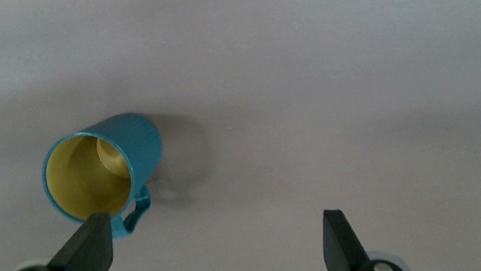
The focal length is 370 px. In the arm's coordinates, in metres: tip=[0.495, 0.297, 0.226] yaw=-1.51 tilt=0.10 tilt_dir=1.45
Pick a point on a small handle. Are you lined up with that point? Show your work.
Small handle: pixel (123, 228)
Where the gripper would land: (251, 120)
Gap right in the picture ≈ -0.109 m
Gap up in the picture ≈ -0.084 m
Picture right, in the arm's axes = (cos(yaw), sin(yaw)) = (cos(-1.51), sin(-1.51)) = (0.061, -0.998)
Picture up, in the arm's axes = (-sin(yaw), cos(yaw)) = (0.998, 0.061)
Move = gap right * picture right + gap up * picture up = -0.109 * (0.061, -0.998) + (-0.084) * (0.998, 0.061) = (-0.090, 0.104) m
Target = tip + move = (0.495, 0.297) + (-0.090, 0.104) = (0.405, 0.401) m
Distance to move = sqrt((-0.090)^2 + 0.104^2) = 0.138 m
Lined up (within 0.02 m)? 0.138 >= 0.02, so no
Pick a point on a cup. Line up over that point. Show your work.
Cup: pixel (98, 168)
Where the gripper would land: (251, 120)
Gap right in the picture ≈ -0.164 m
Gap up in the picture ≈ -0.051 m
Picture right, in the arm's axes = (cos(yaw), sin(yaw)) = (cos(-1.51), sin(-1.51)) = (0.061, -0.998)
Picture up, in the arm's axes = (-sin(yaw), cos(yaw)) = (0.998, 0.061)
Move = gap right * picture right + gap up * picture up = -0.164 * (0.061, -0.998) + (-0.051) * (0.998, 0.061) = (-0.061, 0.161) m
Target = tip + move = (0.495, 0.297) + (-0.061, 0.161) = (0.434, 0.458) m
Distance to move = sqrt((-0.061)^2 + 0.161^2) = 0.172 m
Lined up before the move (within 0.02 m)? 0.172 >= 0.02, so no
